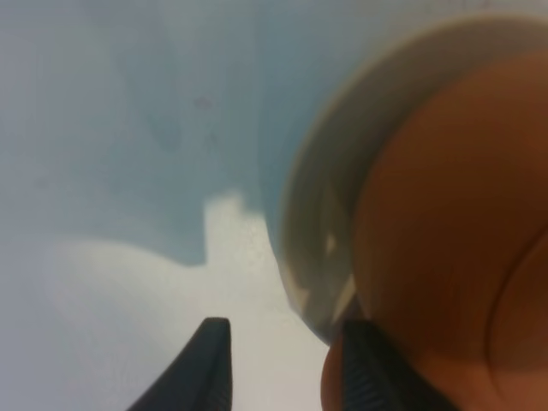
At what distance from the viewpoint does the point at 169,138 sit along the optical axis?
140 mm

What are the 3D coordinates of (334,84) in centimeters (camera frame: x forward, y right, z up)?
(14.1, 1.7, 3.2)

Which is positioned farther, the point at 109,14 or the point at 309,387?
the point at 309,387

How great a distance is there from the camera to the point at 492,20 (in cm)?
13.4

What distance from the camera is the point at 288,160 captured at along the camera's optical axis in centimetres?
14.7

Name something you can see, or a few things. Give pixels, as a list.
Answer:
- brown teapot (454, 241)

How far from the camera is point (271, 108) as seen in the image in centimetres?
14.1

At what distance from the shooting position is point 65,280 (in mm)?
150

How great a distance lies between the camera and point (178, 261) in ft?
0.502

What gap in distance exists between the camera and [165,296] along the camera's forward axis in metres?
0.157

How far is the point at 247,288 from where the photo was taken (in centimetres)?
16.0

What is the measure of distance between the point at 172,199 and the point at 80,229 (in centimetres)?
2.7

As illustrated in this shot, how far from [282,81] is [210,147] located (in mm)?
26

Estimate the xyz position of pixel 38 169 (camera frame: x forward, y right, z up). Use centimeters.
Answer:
(13.8, -6.1, 0.9)

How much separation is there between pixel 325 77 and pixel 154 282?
77mm

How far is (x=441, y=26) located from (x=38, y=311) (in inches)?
5.35
